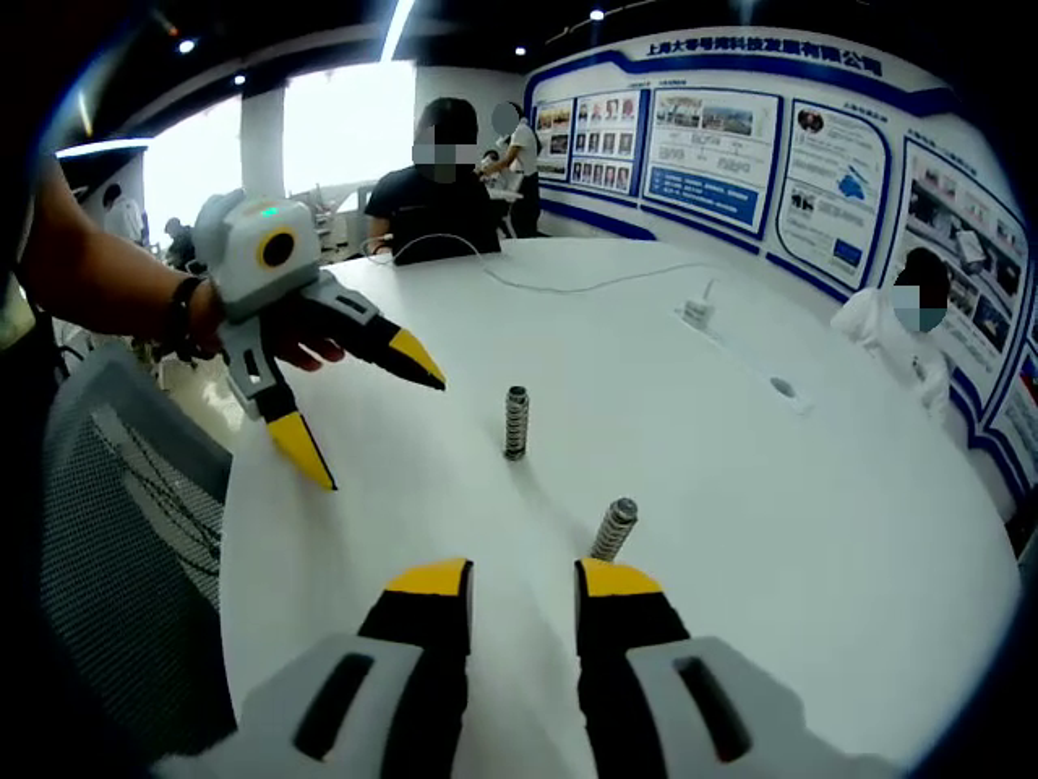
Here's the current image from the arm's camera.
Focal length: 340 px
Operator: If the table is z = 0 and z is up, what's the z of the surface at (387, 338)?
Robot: 83 mm
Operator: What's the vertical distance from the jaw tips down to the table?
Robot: 63 mm
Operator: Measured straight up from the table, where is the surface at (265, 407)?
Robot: 84 mm
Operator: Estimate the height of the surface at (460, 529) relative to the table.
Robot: 0 mm
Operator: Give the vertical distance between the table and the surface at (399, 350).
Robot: 77 mm
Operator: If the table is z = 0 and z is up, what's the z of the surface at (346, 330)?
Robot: 89 mm
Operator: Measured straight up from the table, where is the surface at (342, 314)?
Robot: 101 mm
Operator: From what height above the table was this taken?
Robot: 189 mm
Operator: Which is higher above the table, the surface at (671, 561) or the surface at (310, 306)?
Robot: the surface at (310, 306)
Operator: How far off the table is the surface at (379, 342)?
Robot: 81 mm
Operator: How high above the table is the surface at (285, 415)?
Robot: 77 mm
